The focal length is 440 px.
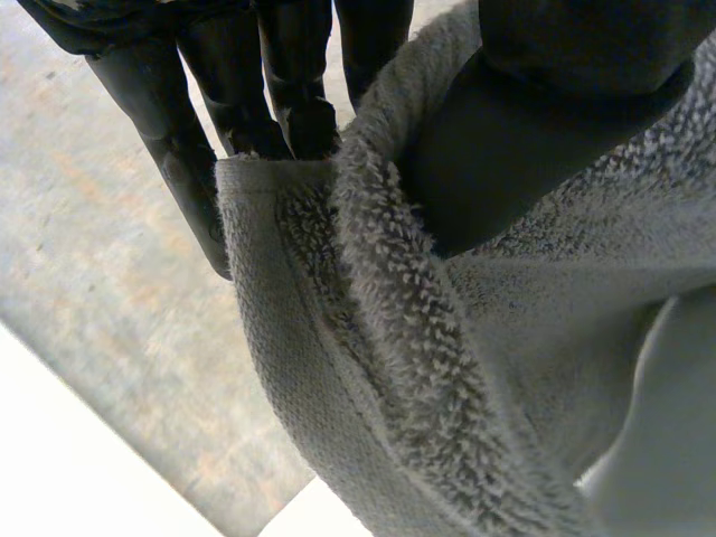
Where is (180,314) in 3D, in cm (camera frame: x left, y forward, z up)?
(28.4, 69.7, -6.8)

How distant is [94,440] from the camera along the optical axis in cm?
63.6

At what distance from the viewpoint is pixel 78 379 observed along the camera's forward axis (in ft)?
2.201

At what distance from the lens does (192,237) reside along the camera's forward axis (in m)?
0.700

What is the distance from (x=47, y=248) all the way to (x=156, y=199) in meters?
0.174

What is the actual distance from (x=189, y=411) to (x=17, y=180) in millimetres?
435

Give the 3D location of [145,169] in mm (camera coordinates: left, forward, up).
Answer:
(333, 683, 161)

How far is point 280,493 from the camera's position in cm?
73.1

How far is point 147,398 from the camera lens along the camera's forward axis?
690 millimetres

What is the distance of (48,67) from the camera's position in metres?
0.653

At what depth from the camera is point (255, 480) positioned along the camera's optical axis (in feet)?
2.375

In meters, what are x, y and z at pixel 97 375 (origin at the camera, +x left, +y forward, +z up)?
(0.405, 0.676, -0.160)

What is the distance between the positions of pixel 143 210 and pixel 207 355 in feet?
0.817

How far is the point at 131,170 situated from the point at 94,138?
0.071 m

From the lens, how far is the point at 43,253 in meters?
0.658

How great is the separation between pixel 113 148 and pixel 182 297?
252 millimetres

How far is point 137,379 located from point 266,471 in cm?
25.8

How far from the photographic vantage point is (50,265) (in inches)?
25.99
